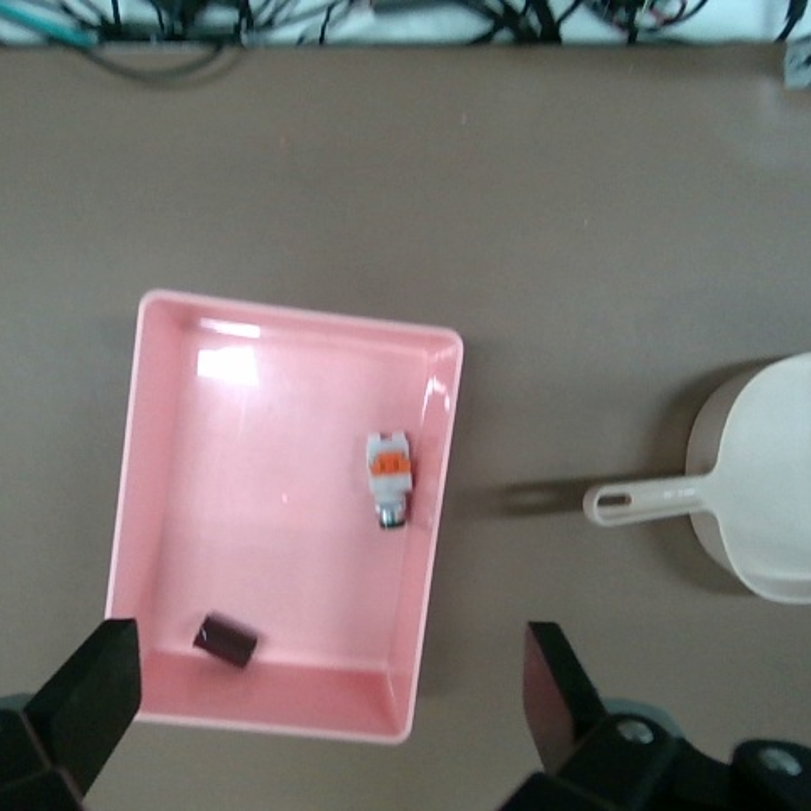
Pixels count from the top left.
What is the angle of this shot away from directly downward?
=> ~7 deg
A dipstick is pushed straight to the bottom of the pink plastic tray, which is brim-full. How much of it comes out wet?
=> ~94 millimetres
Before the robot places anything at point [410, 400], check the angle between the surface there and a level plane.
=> ~2 deg
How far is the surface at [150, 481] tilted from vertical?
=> ~6 deg
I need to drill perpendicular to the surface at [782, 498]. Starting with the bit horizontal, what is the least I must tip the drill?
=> ~89 deg
